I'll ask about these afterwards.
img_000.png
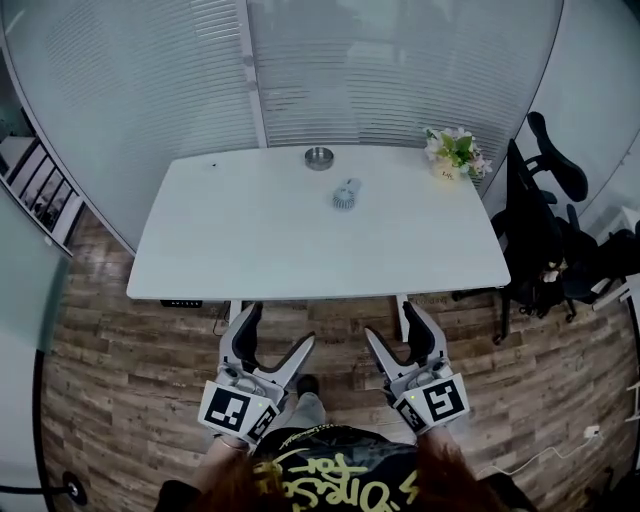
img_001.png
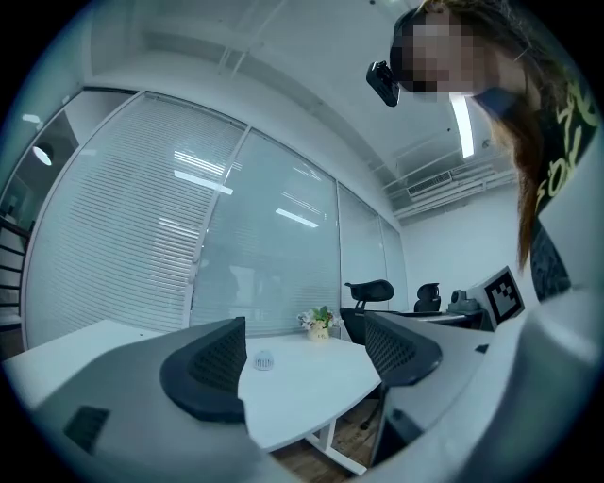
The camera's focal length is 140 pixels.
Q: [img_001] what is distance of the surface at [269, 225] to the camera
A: 91.6 centimetres.
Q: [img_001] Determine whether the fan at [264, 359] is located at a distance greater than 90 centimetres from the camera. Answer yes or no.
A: No.
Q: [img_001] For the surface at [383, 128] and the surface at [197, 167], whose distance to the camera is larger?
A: The surface at [383, 128].
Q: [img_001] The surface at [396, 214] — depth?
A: 273.3 centimetres.
